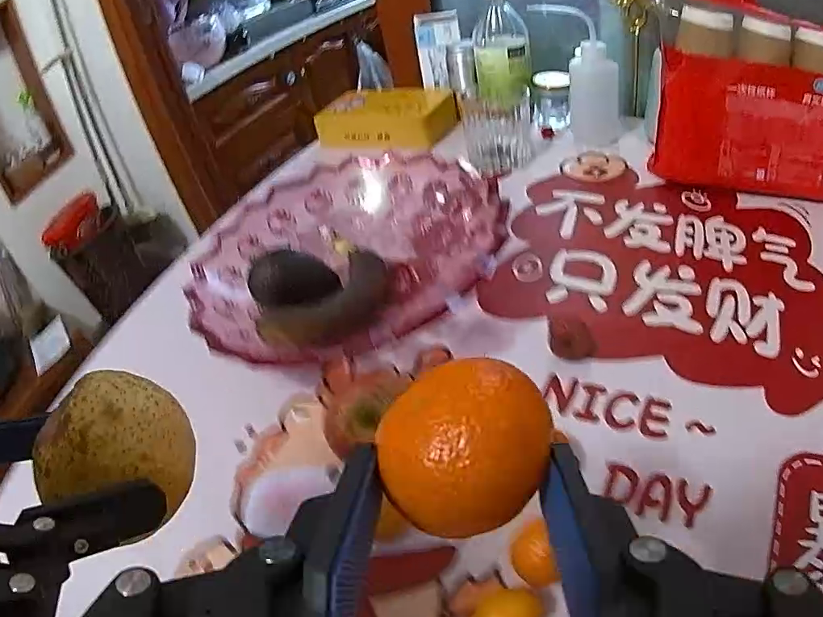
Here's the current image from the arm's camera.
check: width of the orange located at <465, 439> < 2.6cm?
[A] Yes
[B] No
[B] No
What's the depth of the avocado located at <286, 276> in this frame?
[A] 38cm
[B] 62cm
[A] 38cm
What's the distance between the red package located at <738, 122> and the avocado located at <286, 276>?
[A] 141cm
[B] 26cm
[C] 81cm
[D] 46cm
[D] 46cm
